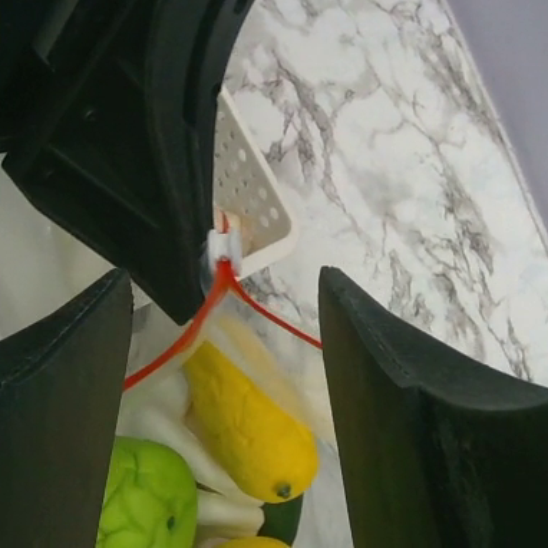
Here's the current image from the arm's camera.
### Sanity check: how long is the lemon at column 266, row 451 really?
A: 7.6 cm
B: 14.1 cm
A

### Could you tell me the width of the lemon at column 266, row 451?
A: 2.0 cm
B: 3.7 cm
B

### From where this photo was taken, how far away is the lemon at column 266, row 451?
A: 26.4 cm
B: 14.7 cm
A

